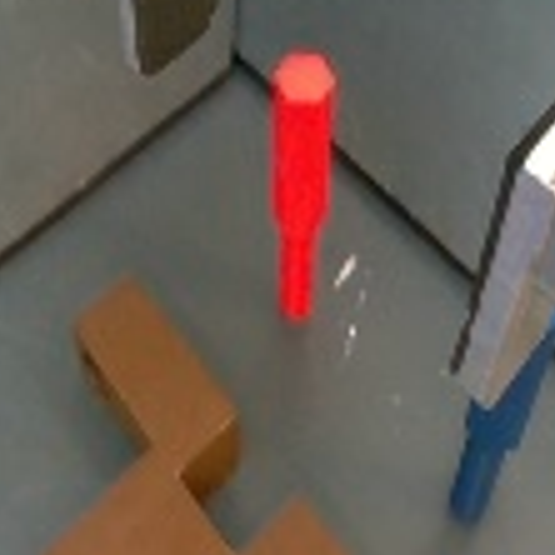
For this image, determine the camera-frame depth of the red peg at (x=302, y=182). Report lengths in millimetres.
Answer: 313mm
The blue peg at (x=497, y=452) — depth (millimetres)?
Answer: 283mm
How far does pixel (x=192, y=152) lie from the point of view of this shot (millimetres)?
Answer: 418mm
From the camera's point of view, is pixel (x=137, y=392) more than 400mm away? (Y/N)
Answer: N
